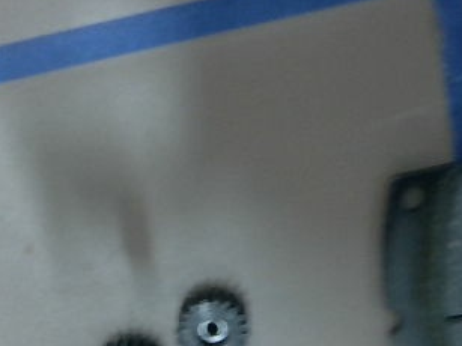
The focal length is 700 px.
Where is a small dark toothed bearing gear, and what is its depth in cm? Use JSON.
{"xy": [212, 328], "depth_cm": 20.6}
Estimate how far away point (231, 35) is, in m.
0.190
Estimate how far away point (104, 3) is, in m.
0.187
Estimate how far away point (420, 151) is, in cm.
20.0
